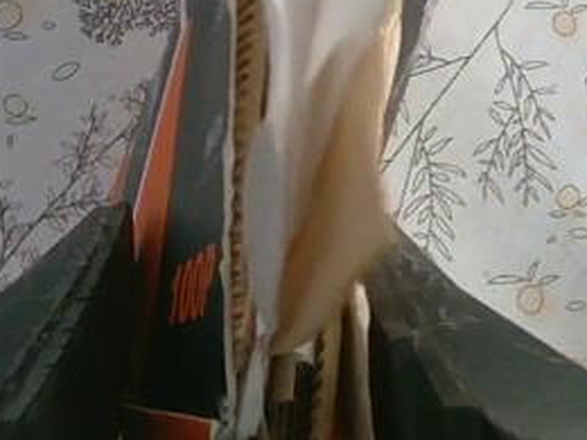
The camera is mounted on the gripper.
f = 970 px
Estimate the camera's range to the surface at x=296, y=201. 9.8cm
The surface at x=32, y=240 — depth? 25.1cm
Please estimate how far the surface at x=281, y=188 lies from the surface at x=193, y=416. 3.3cm
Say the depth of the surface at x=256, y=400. 10.3cm
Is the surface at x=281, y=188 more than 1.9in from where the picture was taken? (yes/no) yes
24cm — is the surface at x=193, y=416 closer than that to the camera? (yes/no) yes
